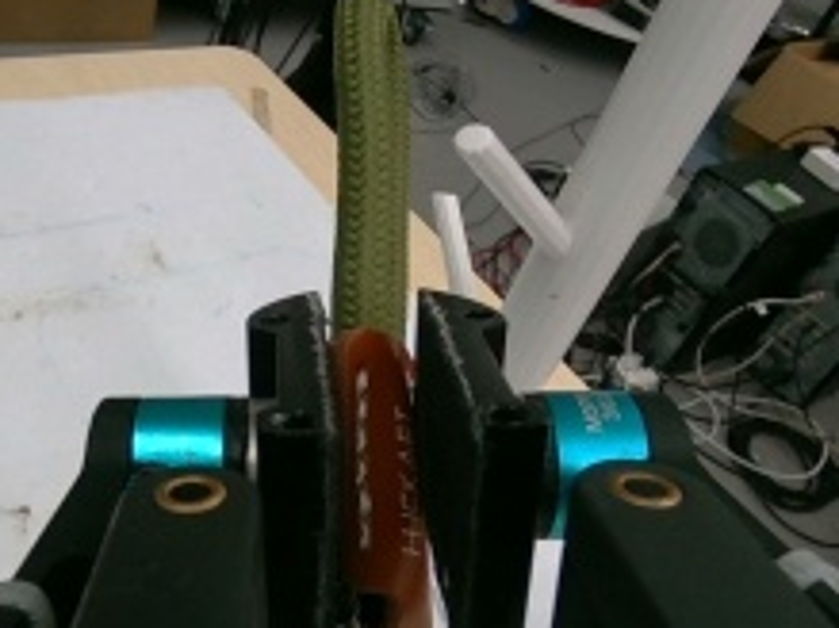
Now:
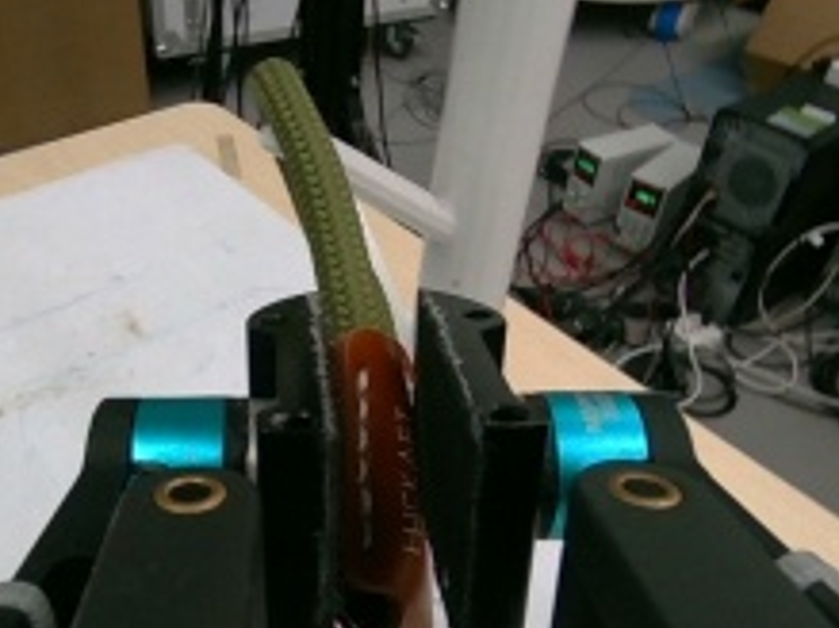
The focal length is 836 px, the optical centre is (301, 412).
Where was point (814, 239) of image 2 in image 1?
[759, 308]
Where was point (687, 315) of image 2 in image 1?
[630, 355]
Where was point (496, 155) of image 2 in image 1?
[626, 192]
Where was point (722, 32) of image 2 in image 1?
hidden
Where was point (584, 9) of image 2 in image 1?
[591, 38]
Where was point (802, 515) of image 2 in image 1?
hidden
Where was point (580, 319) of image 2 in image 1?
hidden
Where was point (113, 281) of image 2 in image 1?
[141, 209]
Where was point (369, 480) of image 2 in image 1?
moved
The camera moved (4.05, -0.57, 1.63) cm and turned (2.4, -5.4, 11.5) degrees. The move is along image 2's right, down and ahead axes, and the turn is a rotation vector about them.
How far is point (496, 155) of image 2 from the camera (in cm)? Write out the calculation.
Same point in image 1: (626, 192)
Lens distortion: small
With the camera's turn undone = (626, 192) rotated by (-2.4, 5.4, -11.5) degrees = (666, 151)
Shift in x = 666 - 496 = 170 px
Pixels from centre = 666 - 301 = 365 px
Depth = (focal length * move right - pixels from centre * move ahead) / shift = (836 * 4.05 - 365 * 1.63) / 170 = (3385.8 - 594.95) / 170 = 2790.85 / 170 = 16.4 cm
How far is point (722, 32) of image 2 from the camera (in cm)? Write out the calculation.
Same point in image 1: hidden, so can't triangulate
Depth by eye: about 258.0 cm
